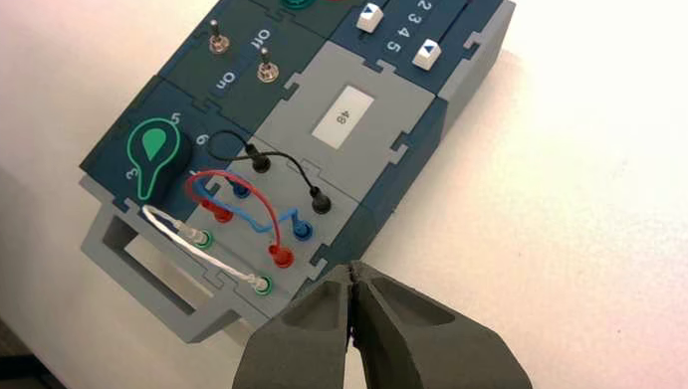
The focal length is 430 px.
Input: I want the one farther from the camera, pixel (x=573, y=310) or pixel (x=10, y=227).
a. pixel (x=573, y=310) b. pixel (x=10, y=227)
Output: b
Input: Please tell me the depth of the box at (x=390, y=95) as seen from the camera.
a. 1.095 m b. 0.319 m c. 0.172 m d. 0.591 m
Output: b
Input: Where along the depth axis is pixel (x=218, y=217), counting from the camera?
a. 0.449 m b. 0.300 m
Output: b
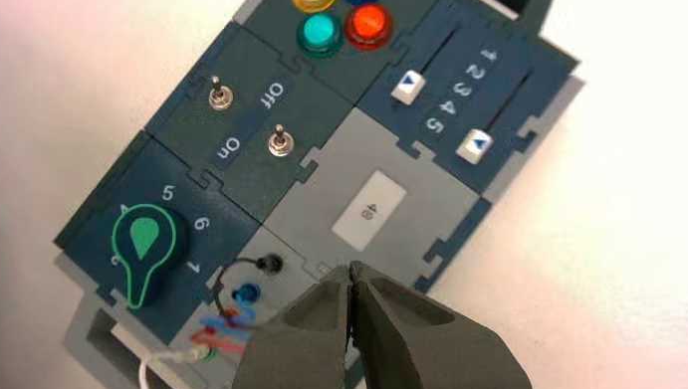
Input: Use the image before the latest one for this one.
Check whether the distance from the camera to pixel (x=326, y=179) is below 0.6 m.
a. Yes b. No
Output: a
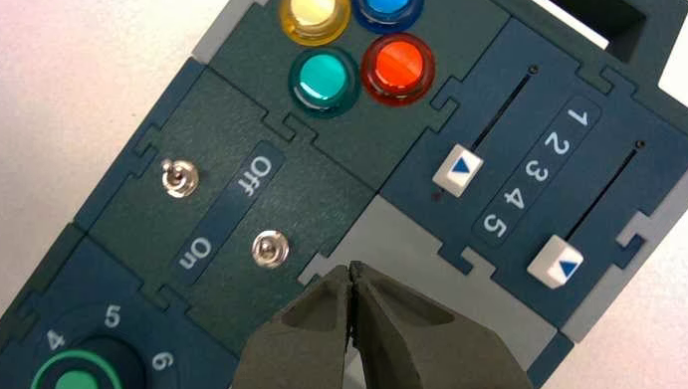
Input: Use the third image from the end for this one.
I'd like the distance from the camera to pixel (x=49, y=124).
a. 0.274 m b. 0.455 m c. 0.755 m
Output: b
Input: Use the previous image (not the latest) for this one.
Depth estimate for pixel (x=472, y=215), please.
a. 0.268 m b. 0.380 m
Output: a
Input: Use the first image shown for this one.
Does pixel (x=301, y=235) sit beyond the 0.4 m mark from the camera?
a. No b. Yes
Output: a
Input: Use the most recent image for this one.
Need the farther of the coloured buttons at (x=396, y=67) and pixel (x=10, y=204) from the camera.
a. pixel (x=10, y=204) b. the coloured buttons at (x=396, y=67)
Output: a
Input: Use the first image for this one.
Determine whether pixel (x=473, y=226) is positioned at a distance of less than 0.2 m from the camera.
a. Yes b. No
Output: b
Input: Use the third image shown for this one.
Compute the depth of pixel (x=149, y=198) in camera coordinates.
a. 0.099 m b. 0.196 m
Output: b
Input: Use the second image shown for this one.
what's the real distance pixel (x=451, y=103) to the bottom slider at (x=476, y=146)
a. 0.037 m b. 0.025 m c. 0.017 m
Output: a
